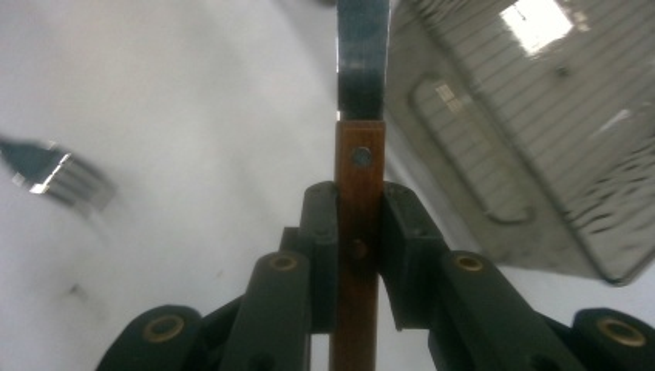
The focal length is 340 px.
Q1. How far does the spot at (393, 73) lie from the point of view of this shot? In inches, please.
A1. 7.1 in

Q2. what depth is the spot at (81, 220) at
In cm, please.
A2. 17.6 cm

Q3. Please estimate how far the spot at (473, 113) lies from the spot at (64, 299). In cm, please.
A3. 21.7 cm

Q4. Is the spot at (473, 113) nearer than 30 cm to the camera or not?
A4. yes

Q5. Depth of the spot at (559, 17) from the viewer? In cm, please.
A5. 24.5 cm

